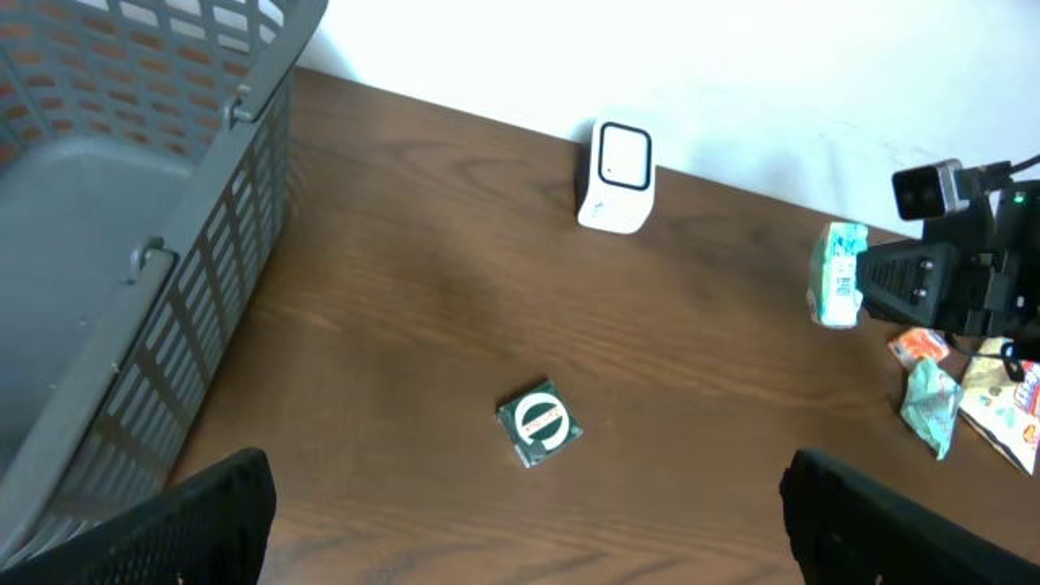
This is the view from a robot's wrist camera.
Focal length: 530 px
Input: Let me know the length of the green packet located at 832,294.
1) 10.8 cm 2) 7.6 cm
Output: 2
Input: Could you estimate how far the green packet located at 832,294 is from the camera?
1) 38.4 cm 2) 60.0 cm
Output: 1
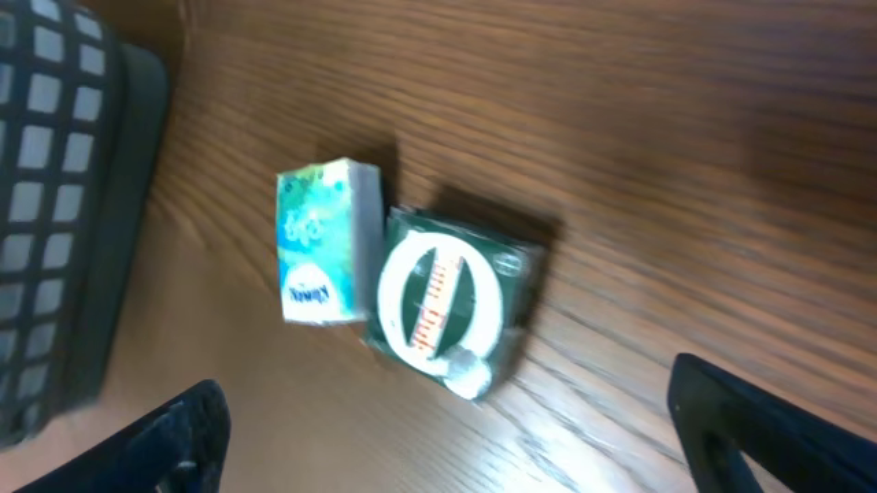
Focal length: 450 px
Input: Could you estimate how far the green packet located at 458,273 is from the camera?
1) 33.1 cm 2) 63.2 cm 3) 17.3 cm
Output: 3
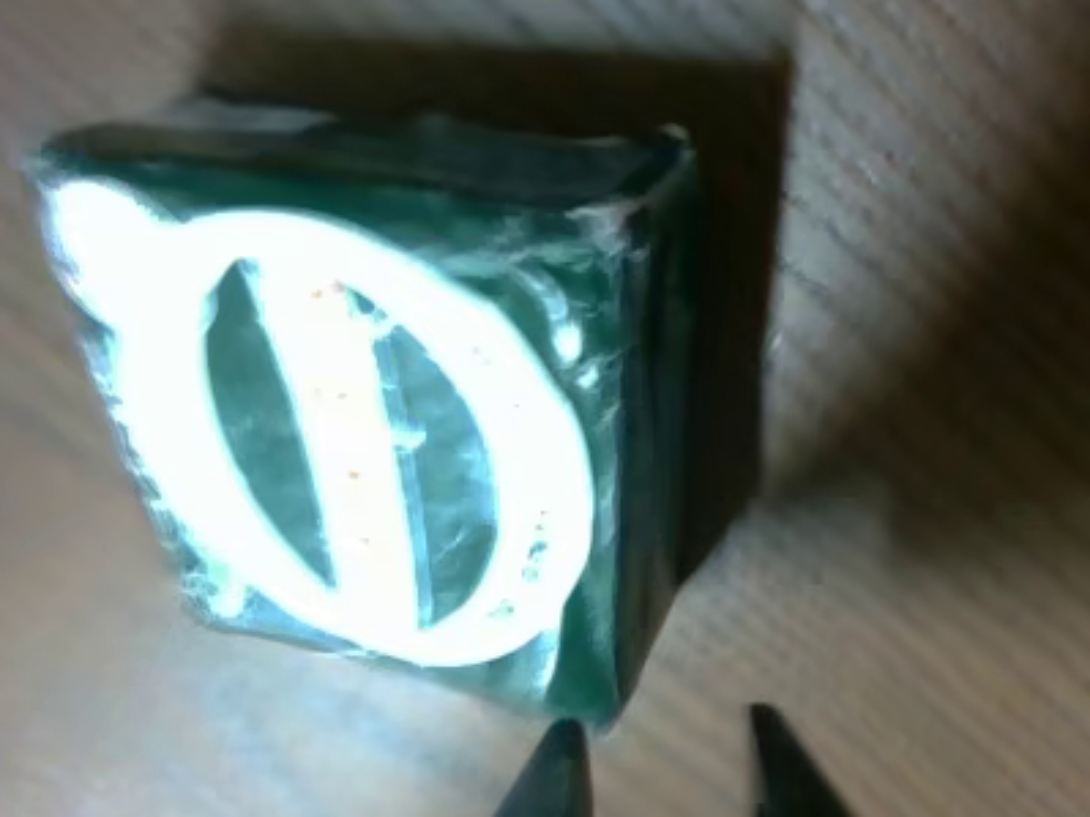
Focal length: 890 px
Input: Could you estimate how far the green packet is from the camera?
1) 3.8 cm 2) 8.1 cm 3) 36.3 cm 4) 17.1 cm
Output: 2
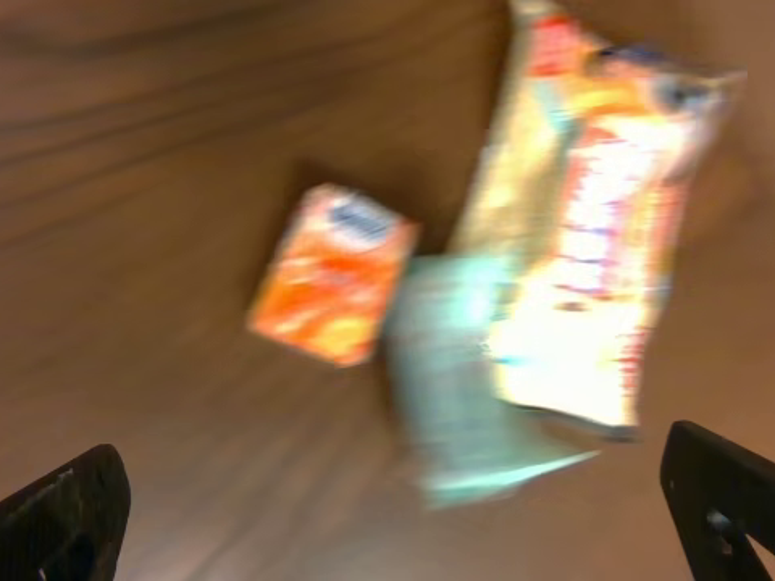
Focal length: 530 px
Input: Could you estimate how far the orange packet located at 347,242 is from the camera?
1) 11.3 cm 2) 54.1 cm 3) 24.7 cm
Output: 3
